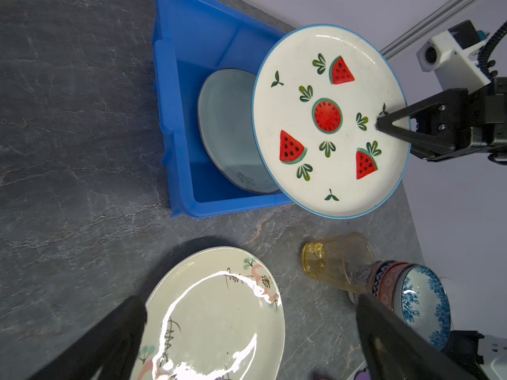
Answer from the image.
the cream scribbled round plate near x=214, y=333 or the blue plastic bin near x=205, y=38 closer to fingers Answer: It's the cream scribbled round plate.
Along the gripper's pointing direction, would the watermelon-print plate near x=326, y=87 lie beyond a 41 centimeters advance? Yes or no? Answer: No
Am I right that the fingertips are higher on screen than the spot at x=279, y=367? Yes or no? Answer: Yes.
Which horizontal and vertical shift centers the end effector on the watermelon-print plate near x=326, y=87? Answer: That's 9.7 centimeters right and 7.2 centimeters up.
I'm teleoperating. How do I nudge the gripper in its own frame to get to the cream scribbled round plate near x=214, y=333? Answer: The gripper should go 3.9 centimeters left, 18.9 centimeters down and 10.4 centimeters forward.
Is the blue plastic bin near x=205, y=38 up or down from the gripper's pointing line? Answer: To aim directly at the blue plastic bin near x=205, y=38, the end effector must shift, in its own frame, up.
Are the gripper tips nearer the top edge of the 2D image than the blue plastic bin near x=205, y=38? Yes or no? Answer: No.
